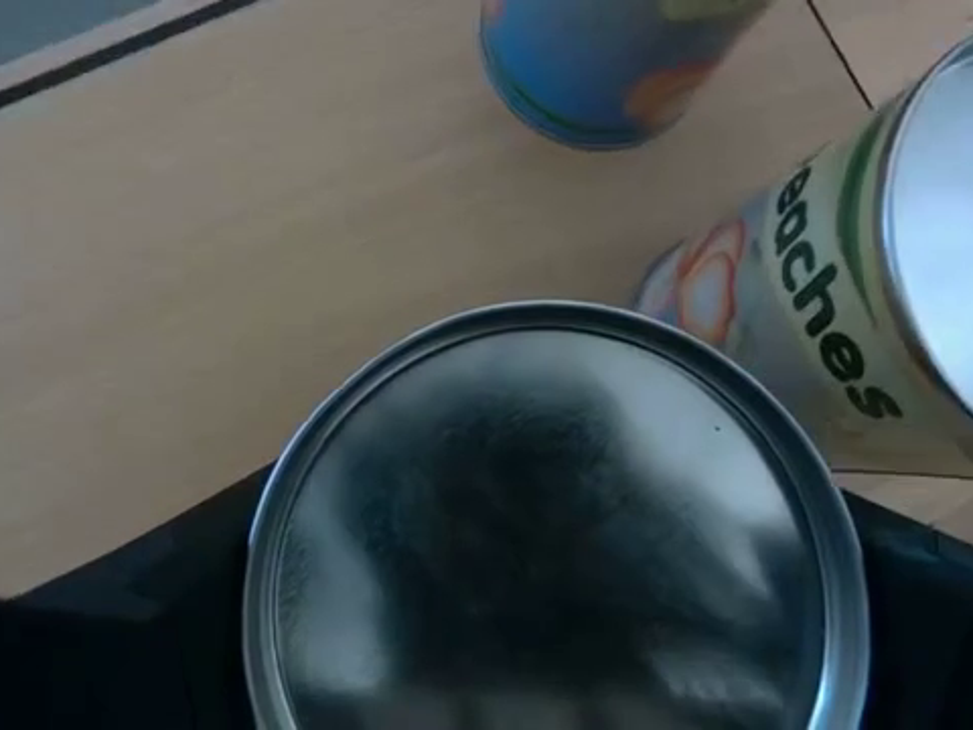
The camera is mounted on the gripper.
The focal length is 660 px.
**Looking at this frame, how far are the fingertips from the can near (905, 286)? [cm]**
6.0

